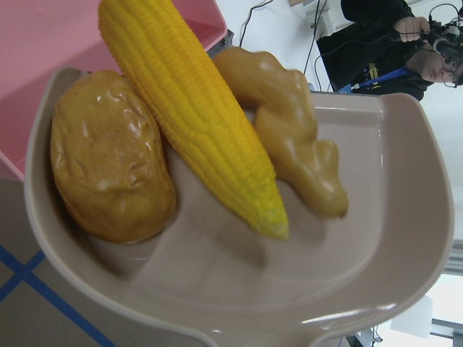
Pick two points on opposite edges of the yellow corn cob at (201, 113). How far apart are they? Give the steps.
Actual span ~ 4.4 cm
Edges: (166, 137), (232, 94)
Apparent span = sqrt((232 - 166)**2 + (137 - 94)**2) = 79 px
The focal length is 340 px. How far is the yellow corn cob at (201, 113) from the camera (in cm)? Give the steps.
Depth = focal length * actual span / apparent span = 340 * 4.4 / 79 = 18.9 cm
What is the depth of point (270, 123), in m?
0.198
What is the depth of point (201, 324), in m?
0.176
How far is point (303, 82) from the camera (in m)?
0.219
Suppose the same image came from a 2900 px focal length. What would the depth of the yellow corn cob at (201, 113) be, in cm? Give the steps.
Depth = focal length * actual span / apparent span = 2900 * 4.4 / 79 = 161.5 cm
